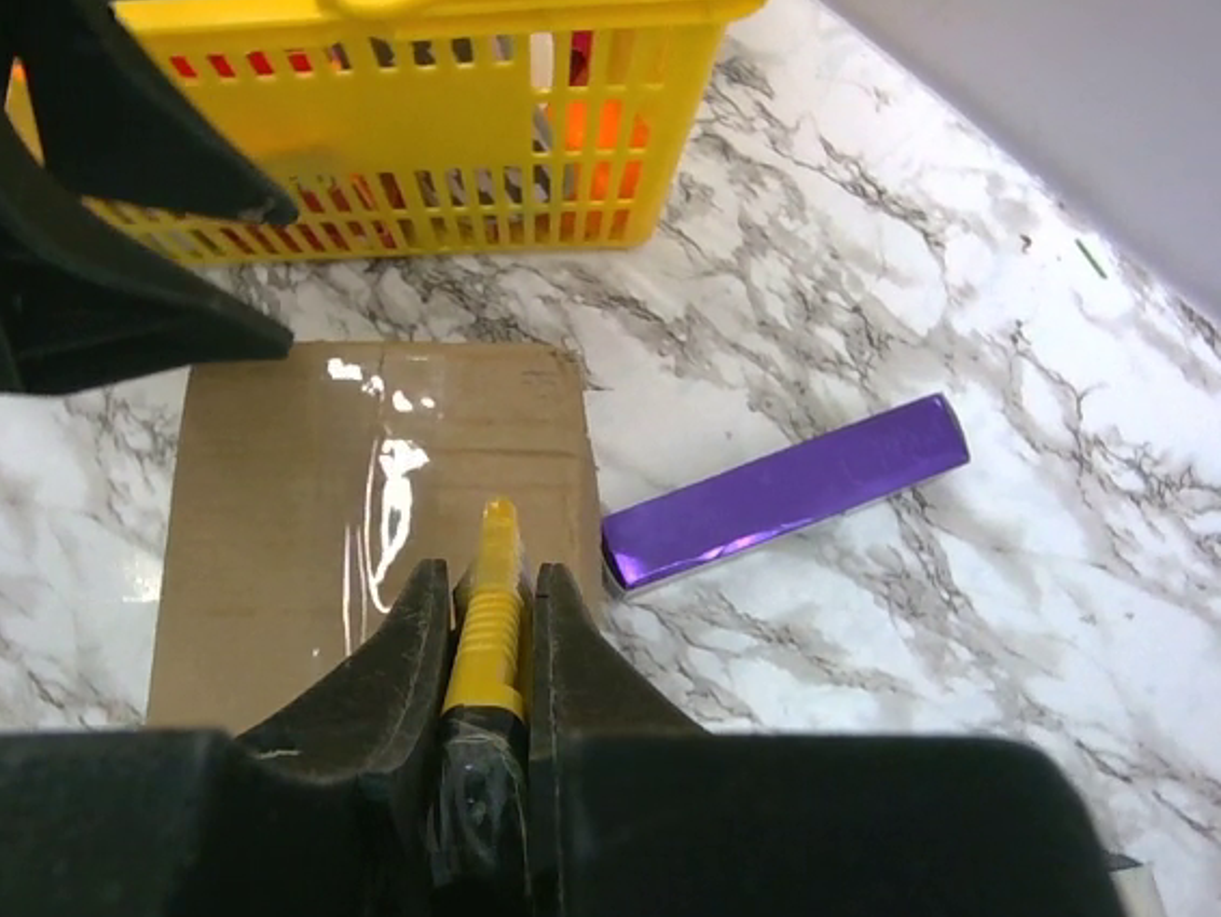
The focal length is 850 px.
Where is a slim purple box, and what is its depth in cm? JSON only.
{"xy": [868, 460], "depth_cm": 42.2}
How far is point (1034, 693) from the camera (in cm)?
43.4
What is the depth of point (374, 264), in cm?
52.4
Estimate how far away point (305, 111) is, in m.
0.361
